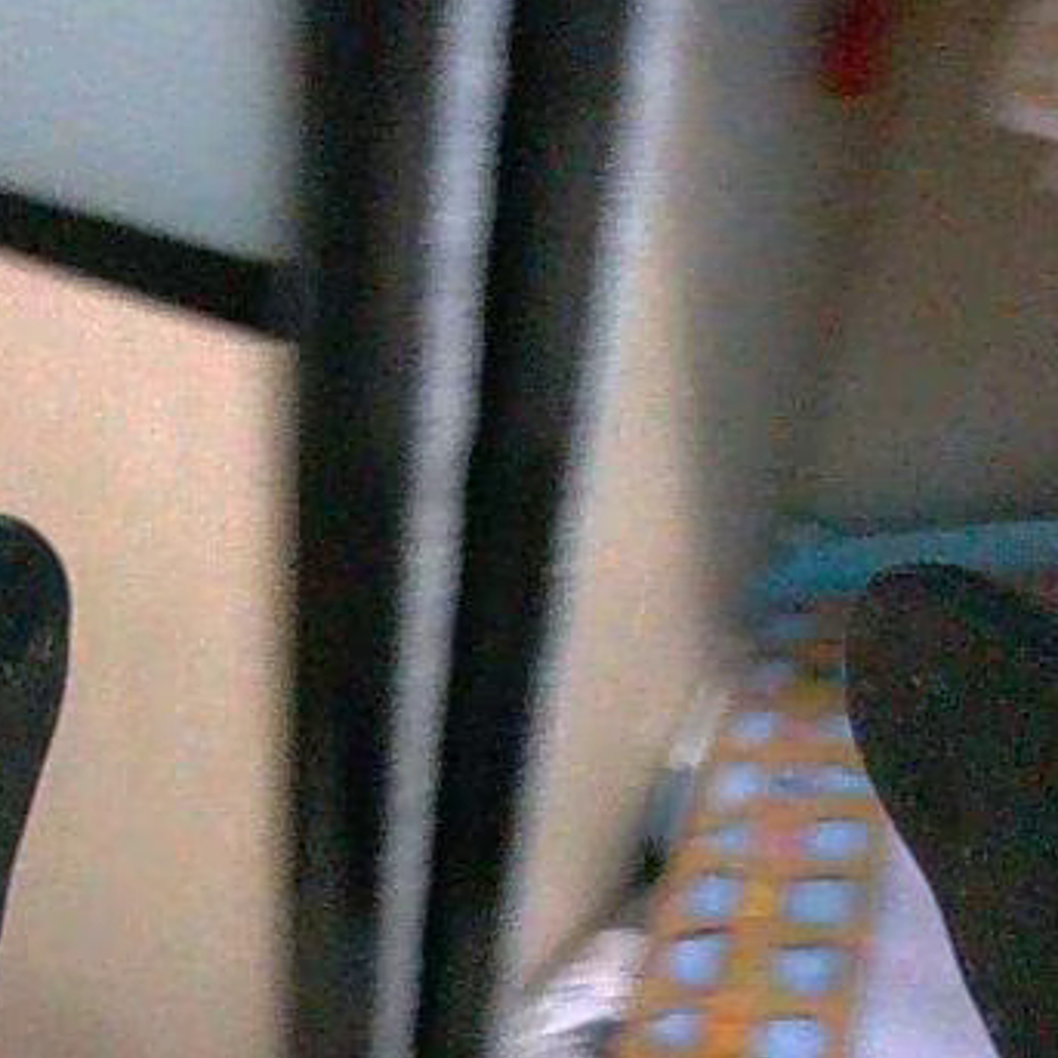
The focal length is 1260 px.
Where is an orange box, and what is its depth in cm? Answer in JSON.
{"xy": [744, 1010], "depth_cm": 57.5}
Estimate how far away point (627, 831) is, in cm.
69.4
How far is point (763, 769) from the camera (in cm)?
67.5
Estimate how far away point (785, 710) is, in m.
0.70
